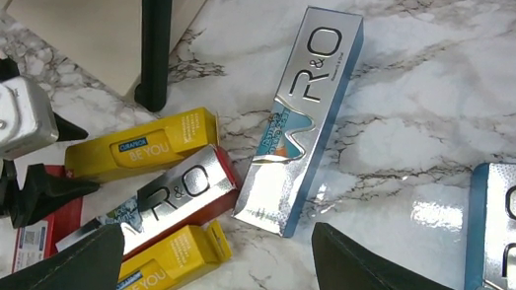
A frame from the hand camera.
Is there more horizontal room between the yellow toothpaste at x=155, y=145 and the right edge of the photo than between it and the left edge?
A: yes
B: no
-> A: yes
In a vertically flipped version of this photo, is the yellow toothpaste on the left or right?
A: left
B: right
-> A: left
